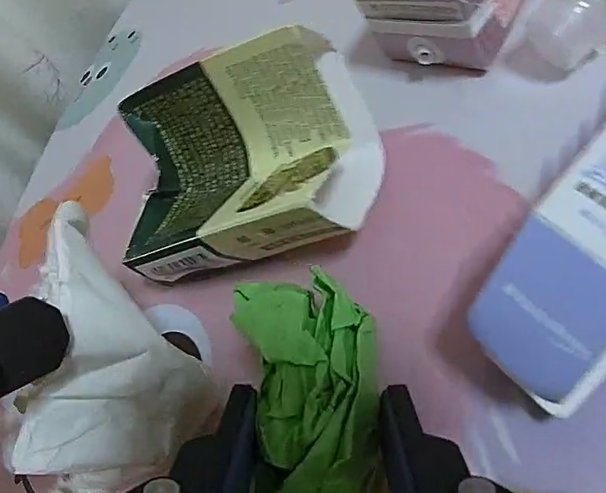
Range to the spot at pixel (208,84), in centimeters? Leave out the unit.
17

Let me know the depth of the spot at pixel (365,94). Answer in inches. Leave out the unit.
8

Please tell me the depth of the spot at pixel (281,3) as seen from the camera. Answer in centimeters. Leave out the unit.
28

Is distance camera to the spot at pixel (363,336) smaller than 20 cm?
yes

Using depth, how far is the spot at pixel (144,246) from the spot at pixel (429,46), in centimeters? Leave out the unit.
14

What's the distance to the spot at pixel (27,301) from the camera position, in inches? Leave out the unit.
4

